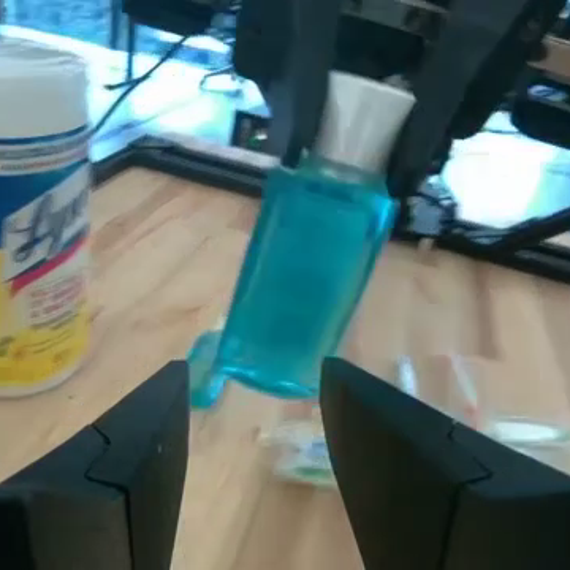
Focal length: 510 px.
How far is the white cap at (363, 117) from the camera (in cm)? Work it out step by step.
True span ≈ 2.0 cm
Opposite edges: (351, 164), (374, 80)
Apparent span = sqrt((374 - 351)^2 + (164 - 80)^2) = 87 px
Distance = focal length * true span / apparent span = 510 * 2.0 / 87 = 11.7 cm
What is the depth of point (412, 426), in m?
0.073
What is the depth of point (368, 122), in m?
0.120
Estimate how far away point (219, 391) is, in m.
0.375
